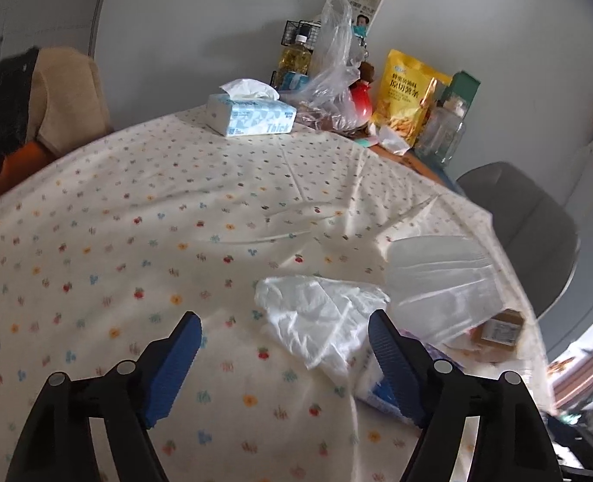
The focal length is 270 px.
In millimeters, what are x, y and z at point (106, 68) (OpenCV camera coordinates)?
(-1060, -997, 975)

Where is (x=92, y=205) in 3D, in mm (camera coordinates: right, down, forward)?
(-191, -34, 195)

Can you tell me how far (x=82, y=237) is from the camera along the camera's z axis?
0.165 meters

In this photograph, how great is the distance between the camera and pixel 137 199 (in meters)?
0.218

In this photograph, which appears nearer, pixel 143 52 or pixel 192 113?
pixel 192 113

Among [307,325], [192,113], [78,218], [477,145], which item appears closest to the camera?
[307,325]

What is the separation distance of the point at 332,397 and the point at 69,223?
0.247 m

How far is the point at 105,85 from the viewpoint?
103.6 cm

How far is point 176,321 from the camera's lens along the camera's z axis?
145mm

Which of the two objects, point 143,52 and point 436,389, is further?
point 143,52

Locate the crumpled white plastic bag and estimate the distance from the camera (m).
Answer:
[322,314], 0.145 m

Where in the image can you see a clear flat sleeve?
(439,279)

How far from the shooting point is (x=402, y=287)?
191 millimetres

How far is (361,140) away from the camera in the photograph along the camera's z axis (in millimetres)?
580

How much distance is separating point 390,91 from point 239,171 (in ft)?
1.894

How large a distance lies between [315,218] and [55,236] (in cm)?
25.0

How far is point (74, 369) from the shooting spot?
0.096 m

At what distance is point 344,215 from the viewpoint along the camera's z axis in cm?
29.3

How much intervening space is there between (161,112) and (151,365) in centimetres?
136.5
